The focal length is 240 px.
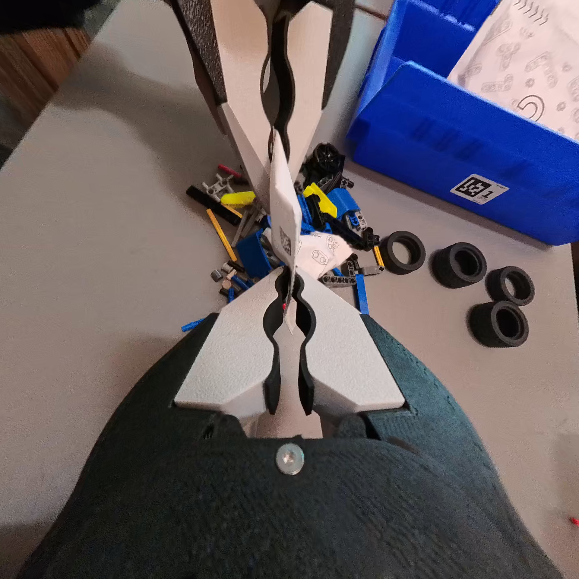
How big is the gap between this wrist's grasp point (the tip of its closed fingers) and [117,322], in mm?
145

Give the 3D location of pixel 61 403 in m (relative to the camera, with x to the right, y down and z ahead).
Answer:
(-0.161, 0.080, 0.171)

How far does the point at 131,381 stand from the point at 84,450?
50 millimetres

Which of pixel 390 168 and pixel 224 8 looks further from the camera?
pixel 390 168

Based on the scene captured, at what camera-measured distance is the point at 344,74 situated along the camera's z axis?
301mm

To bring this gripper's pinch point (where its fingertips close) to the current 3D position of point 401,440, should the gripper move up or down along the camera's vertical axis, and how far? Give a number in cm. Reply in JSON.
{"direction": "down", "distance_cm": 4.9}

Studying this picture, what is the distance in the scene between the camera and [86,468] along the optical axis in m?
0.052

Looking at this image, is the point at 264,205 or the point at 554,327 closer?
the point at 264,205

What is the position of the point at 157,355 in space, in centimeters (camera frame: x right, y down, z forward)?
(-10.3, 5.1, 18.9)

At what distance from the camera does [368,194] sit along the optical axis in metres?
0.263

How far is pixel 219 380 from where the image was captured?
0.069 metres

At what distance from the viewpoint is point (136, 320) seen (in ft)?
0.632

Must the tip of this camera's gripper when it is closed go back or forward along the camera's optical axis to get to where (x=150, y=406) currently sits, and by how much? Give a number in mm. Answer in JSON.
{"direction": "back", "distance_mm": 90}

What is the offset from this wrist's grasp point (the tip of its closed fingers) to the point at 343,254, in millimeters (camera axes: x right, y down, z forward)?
(40, -12, 31)

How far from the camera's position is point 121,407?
63mm

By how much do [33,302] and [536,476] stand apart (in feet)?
1.452

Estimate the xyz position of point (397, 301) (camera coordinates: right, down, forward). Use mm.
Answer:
(106, 11, 237)

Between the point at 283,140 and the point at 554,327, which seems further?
the point at 554,327

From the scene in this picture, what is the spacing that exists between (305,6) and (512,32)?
0.239 meters

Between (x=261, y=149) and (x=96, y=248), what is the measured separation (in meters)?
0.163

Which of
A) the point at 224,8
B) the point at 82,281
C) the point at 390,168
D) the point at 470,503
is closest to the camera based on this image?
the point at 470,503

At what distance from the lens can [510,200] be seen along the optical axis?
0.817 ft

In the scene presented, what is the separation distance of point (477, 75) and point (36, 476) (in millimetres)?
485

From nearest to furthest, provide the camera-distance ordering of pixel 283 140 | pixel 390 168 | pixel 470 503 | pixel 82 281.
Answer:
pixel 470 503
pixel 283 140
pixel 82 281
pixel 390 168

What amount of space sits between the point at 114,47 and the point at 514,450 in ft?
1.810

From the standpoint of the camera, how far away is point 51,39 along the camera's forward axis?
0.498 meters

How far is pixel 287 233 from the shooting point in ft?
0.376
